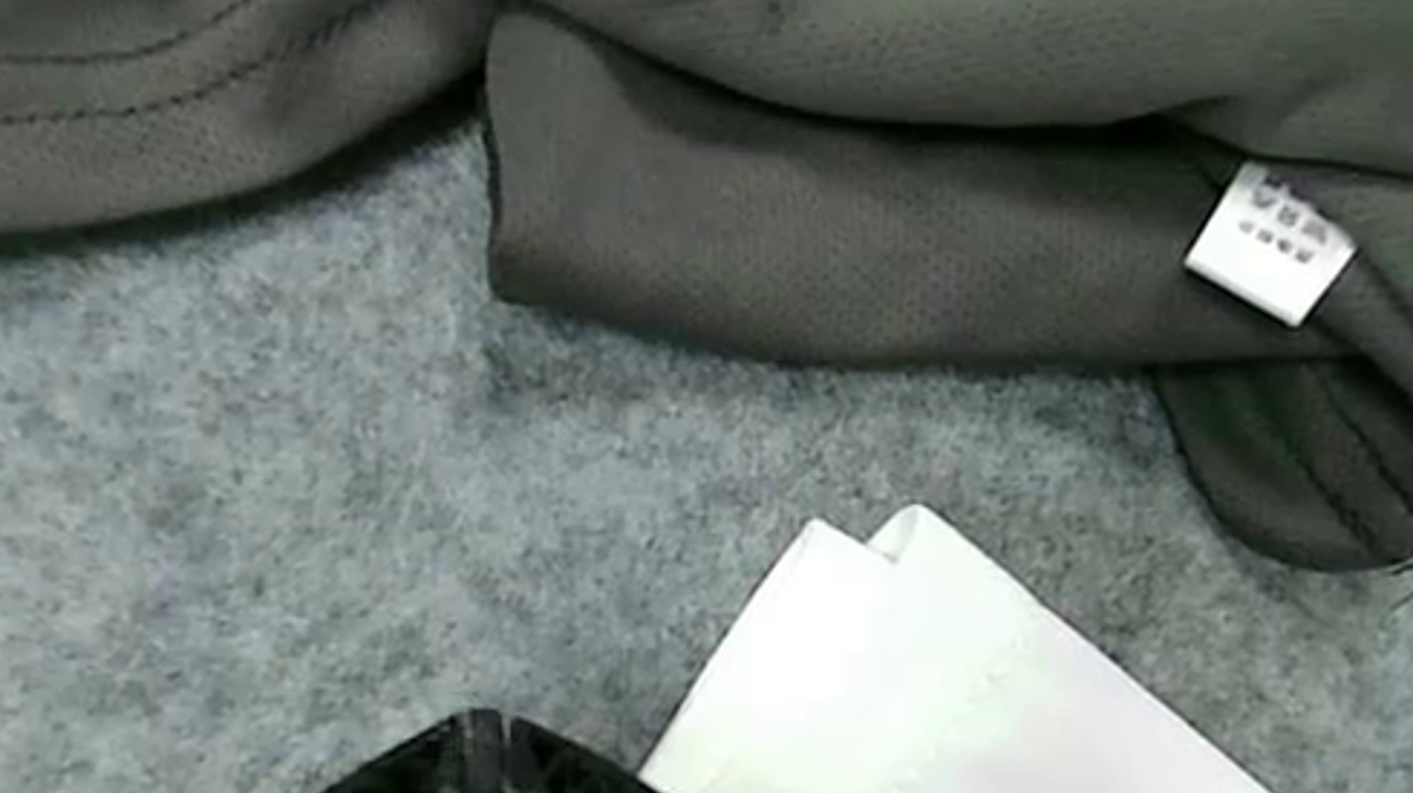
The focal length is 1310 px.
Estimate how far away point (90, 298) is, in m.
0.146
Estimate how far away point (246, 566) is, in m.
0.148
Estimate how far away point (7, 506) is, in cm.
14.5
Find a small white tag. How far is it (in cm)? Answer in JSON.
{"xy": [1273, 246], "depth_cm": 14.0}
